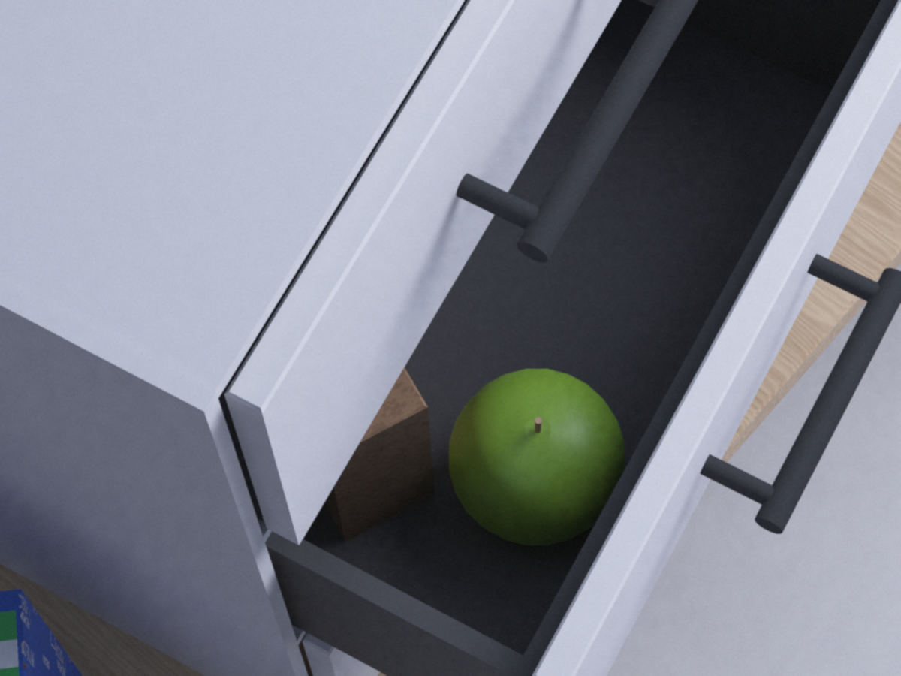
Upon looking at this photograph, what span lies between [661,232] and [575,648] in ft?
0.789

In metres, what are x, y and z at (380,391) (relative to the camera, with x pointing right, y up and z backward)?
(-0.023, -0.017, -0.751)

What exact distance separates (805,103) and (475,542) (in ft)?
0.756

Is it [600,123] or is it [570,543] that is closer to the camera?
[600,123]

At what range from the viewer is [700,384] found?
774mm

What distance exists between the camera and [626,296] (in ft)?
3.021

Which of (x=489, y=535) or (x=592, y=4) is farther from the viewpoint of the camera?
(x=489, y=535)

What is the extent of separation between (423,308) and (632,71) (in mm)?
102

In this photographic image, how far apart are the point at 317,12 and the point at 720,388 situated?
0.659 ft

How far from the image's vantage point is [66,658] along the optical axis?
3.035ft

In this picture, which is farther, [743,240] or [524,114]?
[743,240]

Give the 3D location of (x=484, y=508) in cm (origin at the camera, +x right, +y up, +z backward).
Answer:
(1.2, -6.2, -84.5)

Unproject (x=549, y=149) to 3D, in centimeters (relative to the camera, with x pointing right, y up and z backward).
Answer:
(4.1, 7.7, -94.5)

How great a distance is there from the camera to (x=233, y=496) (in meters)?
0.689

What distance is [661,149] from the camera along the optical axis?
94.4 centimetres

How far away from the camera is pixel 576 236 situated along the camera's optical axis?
3.054 ft

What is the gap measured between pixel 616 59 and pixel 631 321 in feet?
0.384

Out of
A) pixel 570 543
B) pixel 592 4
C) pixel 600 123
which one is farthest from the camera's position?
pixel 570 543

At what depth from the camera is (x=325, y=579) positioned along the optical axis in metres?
0.779

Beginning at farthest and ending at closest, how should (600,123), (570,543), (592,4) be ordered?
1. (570,543)
2. (592,4)
3. (600,123)

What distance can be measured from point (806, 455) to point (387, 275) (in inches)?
8.22

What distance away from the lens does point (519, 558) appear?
0.882 m

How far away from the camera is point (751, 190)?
937mm
